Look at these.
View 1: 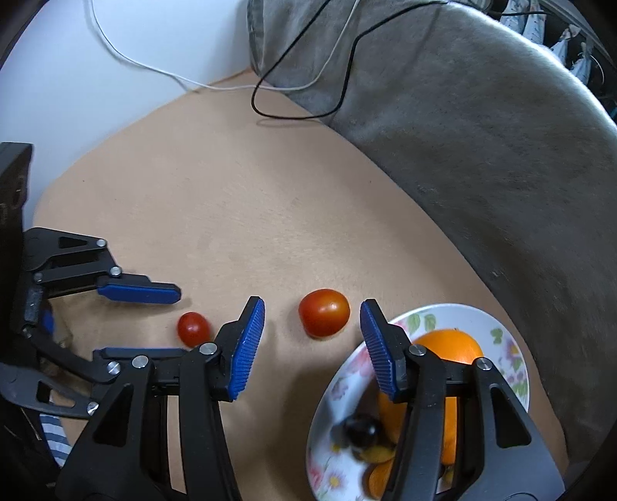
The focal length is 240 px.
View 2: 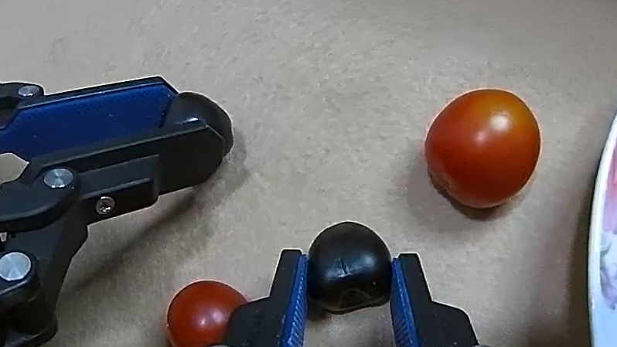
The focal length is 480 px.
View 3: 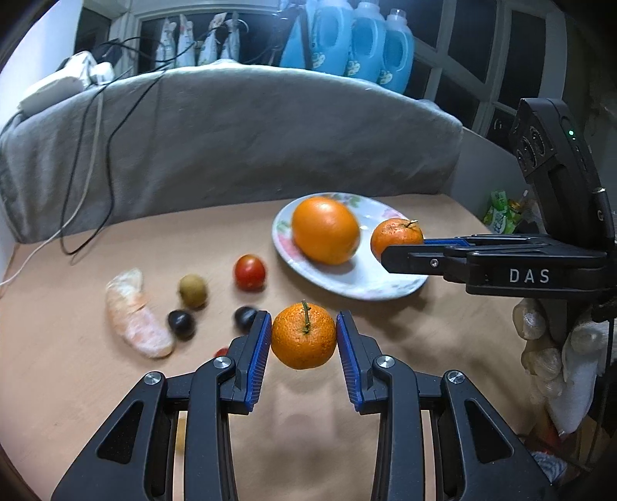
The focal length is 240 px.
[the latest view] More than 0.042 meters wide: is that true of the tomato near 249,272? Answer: no
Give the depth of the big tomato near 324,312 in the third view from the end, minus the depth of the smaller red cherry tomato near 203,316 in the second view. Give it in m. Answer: 0.030 meters
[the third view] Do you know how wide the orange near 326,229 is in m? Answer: 0.068 meters
